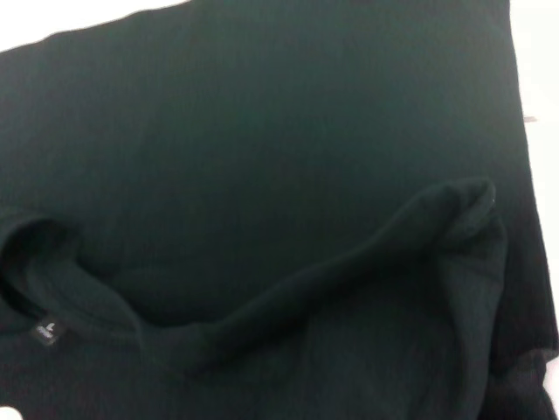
> Does the surface at (x=478, y=334) lie farther from the camera than the surface at (x=299, y=147)? Write 1 for yes and 0 for no.
0
> delta depth the surface at (x=67, y=171) vs the surface at (x=511, y=352) in m?
0.169 metres
> delta depth the surface at (x=238, y=158) vs the surface at (x=383, y=324) in m?
0.099 metres
> Report the depth value at the surface at (x=239, y=168). Answer in m.
0.338 metres
> how far between the surface at (x=239, y=168) and the surface at (x=299, y=147)
Answer in m.
0.040 metres
